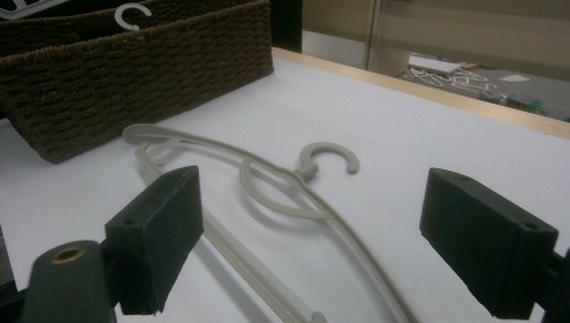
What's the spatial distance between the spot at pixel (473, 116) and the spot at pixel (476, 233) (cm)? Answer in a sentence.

Measured point to point, the spot at pixel (473, 116) and the spot at pixel (476, 233) are 38.0 centimeters apart.

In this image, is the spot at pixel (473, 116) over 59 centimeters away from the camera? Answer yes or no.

No.

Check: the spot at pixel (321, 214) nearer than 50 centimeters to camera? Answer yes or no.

Yes.

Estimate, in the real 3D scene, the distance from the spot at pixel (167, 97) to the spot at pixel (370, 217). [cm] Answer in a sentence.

Taking depth into account, the spot at pixel (167, 97) and the spot at pixel (370, 217) are 32.0 centimeters apart.

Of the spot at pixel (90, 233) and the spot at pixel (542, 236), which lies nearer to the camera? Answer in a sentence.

Looking at the spot at pixel (90, 233) and the spot at pixel (542, 236), the camera sits closer to the spot at pixel (542, 236).

